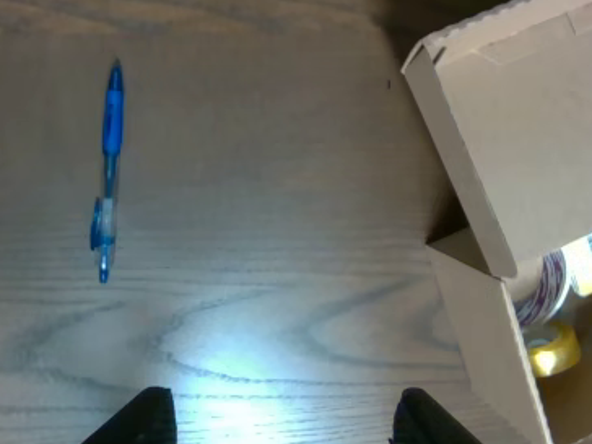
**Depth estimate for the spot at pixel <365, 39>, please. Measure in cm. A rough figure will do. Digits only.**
37

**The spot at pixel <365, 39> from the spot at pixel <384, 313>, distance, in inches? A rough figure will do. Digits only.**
8

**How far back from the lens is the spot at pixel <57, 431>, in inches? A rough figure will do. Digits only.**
15

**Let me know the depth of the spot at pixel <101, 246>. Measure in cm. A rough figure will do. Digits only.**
35

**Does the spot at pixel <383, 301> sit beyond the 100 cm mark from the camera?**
no

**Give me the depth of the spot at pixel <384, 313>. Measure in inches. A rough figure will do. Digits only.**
16

